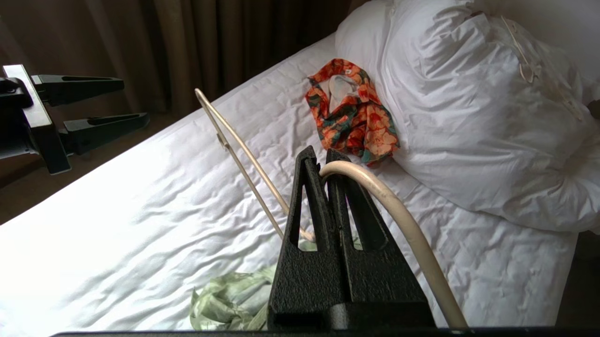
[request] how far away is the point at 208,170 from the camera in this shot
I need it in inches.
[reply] It's 33.9 inches away.
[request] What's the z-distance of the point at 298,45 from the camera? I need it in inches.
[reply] It's 83.3 inches away.
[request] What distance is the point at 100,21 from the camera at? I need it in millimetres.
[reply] The depth is 1084 millimetres.
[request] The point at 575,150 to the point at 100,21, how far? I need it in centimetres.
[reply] Roughly 163.2 centimetres in a straight line.
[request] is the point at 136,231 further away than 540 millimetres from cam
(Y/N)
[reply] Y
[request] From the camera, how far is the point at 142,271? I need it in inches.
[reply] 27.0 inches, roughly.
